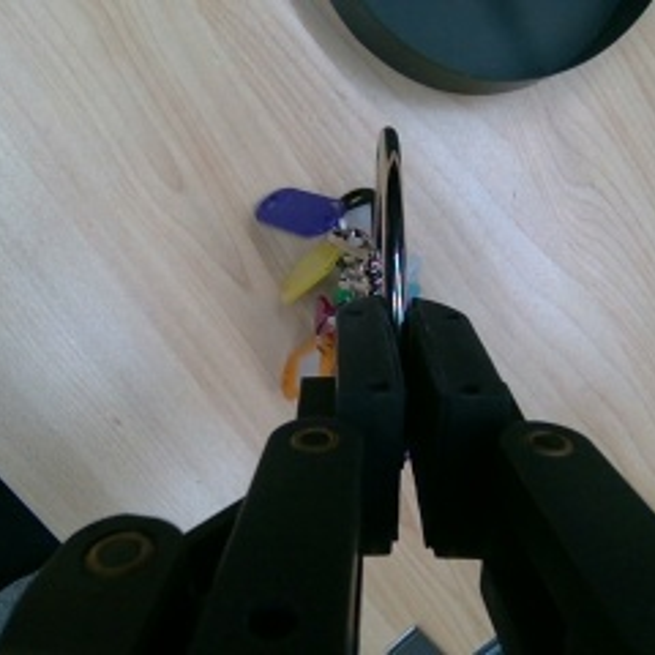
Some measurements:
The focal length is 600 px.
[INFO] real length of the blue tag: 3.3 cm.
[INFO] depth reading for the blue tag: 25.2 cm.
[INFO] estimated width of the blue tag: 1.8 cm.
